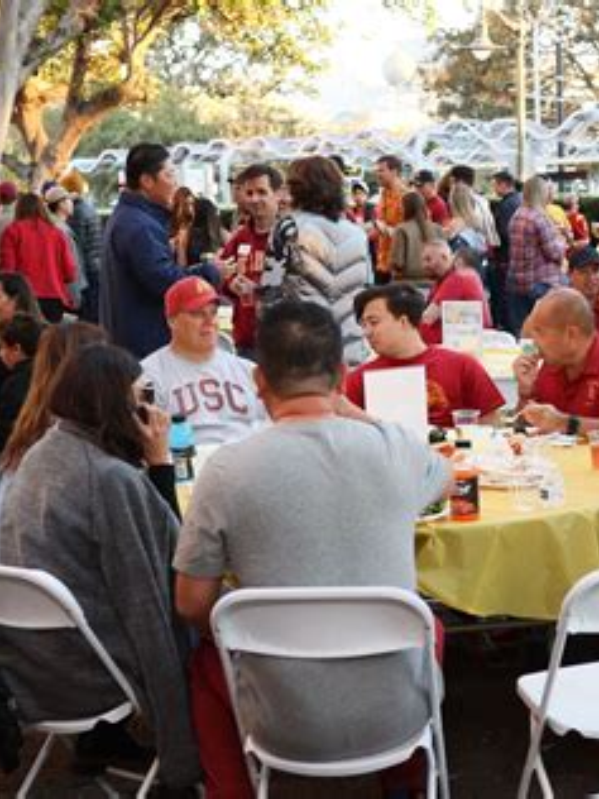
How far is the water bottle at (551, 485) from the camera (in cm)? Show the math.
Edges: (550, 462), (553, 507)
Actual size ≈ 13.7 cm
Size in pixels = √((553 − 550)² + (507 − 462)²) = 45 px
Focal length ≈ 1260 px
Depth = focal length × actual size ÷ size in pixels = 1260 × 13.7 ÷ 45 = 383.6 cm
